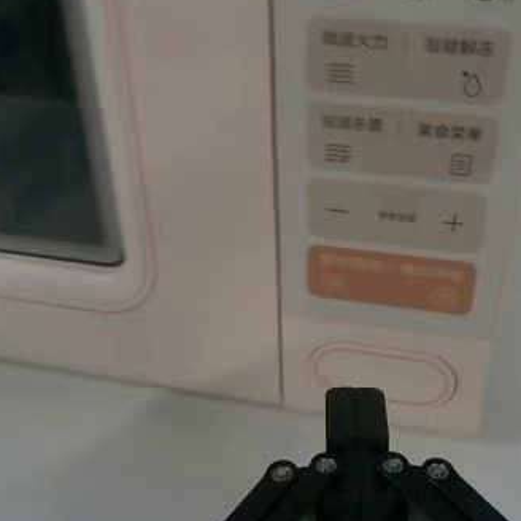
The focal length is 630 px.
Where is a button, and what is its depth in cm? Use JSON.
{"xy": [386, 375], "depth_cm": 24.1}
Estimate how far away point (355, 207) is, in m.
0.207
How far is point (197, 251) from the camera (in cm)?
23.0
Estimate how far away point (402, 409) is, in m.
0.248
